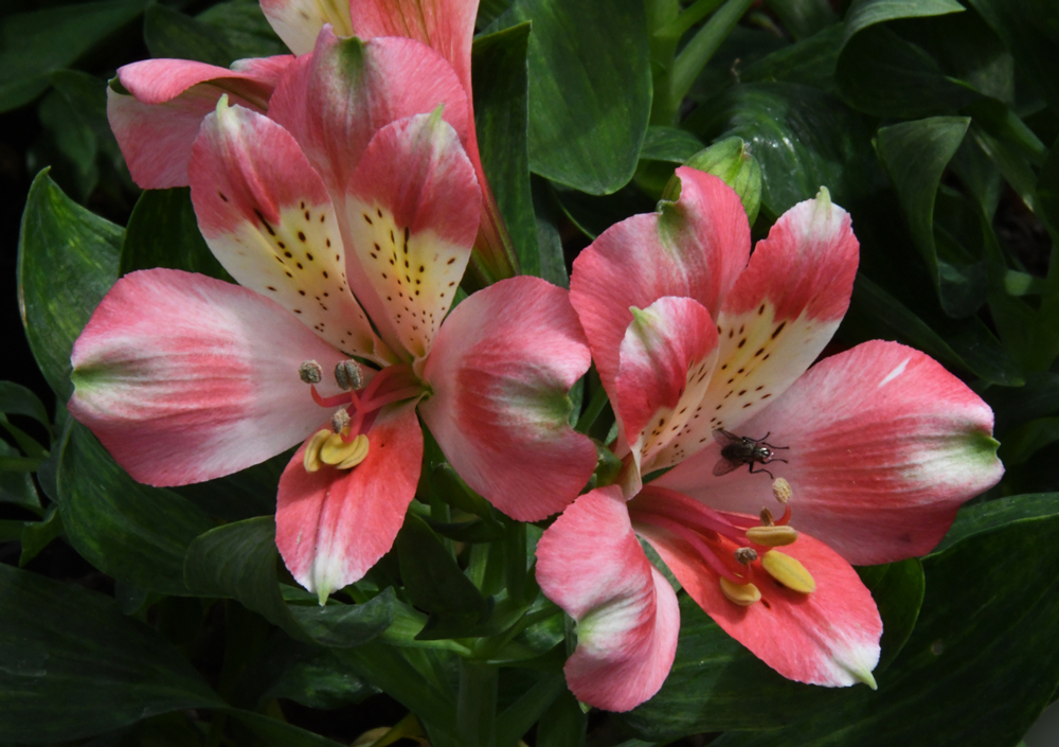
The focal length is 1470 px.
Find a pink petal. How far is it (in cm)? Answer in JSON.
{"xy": [865, 455], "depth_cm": 16.8}
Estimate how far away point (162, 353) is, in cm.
16.4
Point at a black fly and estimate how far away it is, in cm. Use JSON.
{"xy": [745, 452], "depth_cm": 17.1}
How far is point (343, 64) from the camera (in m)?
0.162
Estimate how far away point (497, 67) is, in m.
0.204
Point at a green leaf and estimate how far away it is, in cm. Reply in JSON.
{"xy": [507, 134], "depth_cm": 20.7}
